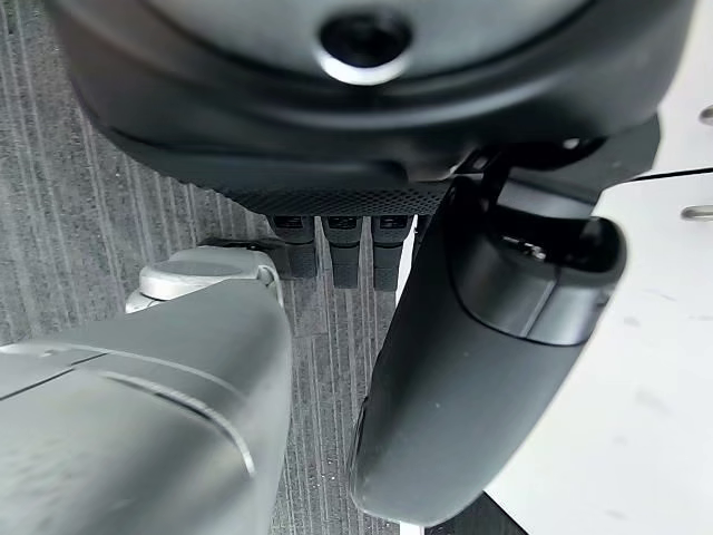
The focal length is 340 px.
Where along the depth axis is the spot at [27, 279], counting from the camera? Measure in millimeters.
Somewhere near 457 mm.
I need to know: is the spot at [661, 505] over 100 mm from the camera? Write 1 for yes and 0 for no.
1
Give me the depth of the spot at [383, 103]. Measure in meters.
That's 0.048 m.
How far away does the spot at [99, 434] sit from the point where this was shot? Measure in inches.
3.8 in, roughly.
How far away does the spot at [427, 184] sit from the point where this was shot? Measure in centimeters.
8.3 cm or so.
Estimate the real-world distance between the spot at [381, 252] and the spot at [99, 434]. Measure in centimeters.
roughly 12.2 cm
